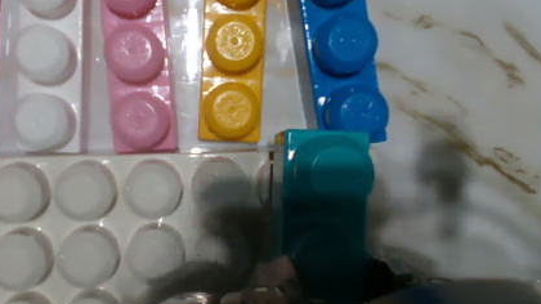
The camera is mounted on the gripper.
Find the depth of pixel (348, 41). Tell me briefly.

Estimated at 25.4 centimeters.

Tell me the distance from the viewpoint to pixel (436, 204). Tell me briefly.

32.3 centimeters or so.

pixel (134, 183) further than 15 centimeters from cam
True or false?

true

How far does pixel (184, 211) lie from the point of view of this shot? Tell me briefly.

28.1 centimeters from the camera.

Work out how far pixel (217, 9) is from the camera's viewpoint. Tell me briefly.

The depth is 28.1 centimeters.

Can you tell if pixel (470, 245) is closer to the camera than pixel (197, 222)? True or false?

false

Distance of pixel (348, 41) relative to pixel (134, 183)? Tell me briefly.

That's roughly 11.6 centimeters.

